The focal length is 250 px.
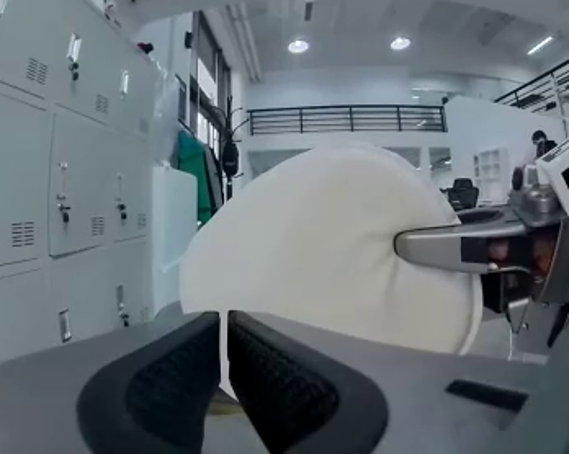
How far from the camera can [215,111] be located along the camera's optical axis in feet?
14.391

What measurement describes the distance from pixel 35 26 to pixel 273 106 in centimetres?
667.7

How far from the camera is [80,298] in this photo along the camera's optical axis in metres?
0.634

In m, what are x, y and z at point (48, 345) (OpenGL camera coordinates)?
(-0.646, -0.380, -0.489)

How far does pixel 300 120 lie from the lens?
6.471m

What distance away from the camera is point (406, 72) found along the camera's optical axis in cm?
599.0

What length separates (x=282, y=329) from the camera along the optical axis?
99mm

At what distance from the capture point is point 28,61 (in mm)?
331

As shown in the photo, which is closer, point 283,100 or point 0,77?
point 0,77

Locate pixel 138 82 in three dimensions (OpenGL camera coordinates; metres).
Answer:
(-0.642, 0.657, -0.871)

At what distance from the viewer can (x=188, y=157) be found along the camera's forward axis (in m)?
1.889

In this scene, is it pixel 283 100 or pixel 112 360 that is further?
pixel 283 100

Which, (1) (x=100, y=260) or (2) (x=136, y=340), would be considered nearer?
(2) (x=136, y=340)

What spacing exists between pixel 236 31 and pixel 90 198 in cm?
573.0

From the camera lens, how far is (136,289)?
3.210 ft

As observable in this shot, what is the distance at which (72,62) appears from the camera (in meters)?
0.486

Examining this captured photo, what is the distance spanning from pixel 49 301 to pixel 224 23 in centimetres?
564.2

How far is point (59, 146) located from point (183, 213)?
2.868 feet

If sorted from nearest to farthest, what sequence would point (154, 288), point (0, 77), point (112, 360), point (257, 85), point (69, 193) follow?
point (112, 360), point (0, 77), point (69, 193), point (154, 288), point (257, 85)

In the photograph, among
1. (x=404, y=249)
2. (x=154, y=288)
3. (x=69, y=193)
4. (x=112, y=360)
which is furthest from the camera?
(x=154, y=288)

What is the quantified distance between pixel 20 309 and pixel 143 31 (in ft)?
7.079

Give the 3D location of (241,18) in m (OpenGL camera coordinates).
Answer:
(-0.699, 4.397, -4.123)

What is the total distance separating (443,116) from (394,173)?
26.940 feet
